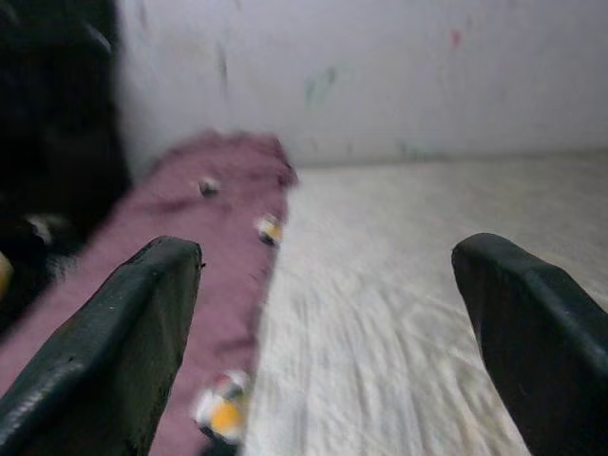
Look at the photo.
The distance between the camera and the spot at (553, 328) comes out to 6.6 cm.
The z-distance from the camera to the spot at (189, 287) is 9.1 cm.
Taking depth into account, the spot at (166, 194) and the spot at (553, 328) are 104.0 cm apart.
